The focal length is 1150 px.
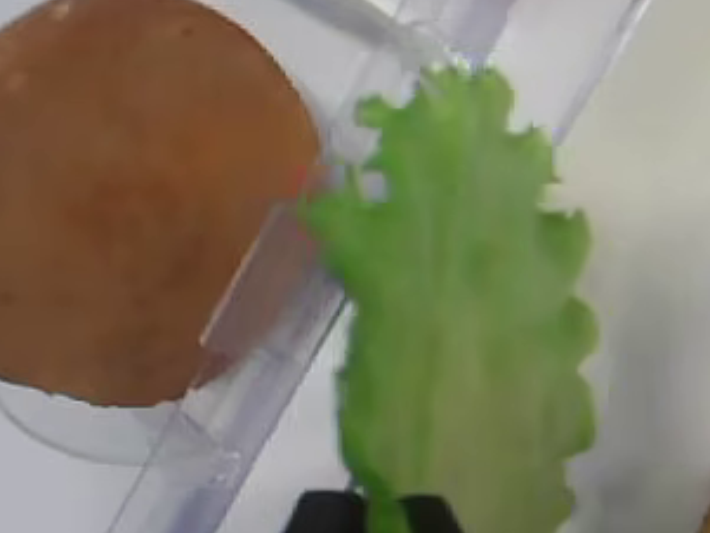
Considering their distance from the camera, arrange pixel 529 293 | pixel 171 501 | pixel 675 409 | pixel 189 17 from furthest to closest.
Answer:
pixel 171 501 > pixel 189 17 > pixel 675 409 > pixel 529 293

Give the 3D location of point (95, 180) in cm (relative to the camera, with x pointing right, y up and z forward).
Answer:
(-5.4, 1.8, 24.5)

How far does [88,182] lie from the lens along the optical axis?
24.4cm

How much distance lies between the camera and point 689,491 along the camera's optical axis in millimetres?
207

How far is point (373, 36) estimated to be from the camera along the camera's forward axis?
0.298 metres

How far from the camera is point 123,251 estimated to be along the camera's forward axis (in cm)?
25.3

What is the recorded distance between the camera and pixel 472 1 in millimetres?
277

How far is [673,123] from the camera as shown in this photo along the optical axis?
0.726 feet

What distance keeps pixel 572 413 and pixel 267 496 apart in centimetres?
15.0

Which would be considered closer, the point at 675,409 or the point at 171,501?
the point at 675,409

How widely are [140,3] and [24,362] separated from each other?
0.264ft

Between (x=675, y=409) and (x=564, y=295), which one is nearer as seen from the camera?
(x=564, y=295)

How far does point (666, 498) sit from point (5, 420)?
23.8cm

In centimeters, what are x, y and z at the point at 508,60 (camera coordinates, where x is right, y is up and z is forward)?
(3.5, 4.7, 26.6)

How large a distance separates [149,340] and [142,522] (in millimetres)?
74

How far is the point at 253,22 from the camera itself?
0.334m

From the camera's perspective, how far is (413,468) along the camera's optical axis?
0.126 meters

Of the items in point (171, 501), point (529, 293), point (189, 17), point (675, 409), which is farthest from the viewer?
point (171, 501)

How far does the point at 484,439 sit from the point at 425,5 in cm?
17.3

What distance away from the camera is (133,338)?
26.4 cm

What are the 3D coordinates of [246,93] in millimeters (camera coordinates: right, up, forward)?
(-24, 38, 257)

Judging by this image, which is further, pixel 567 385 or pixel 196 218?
pixel 196 218

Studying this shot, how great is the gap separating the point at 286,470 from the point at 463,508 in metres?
0.160
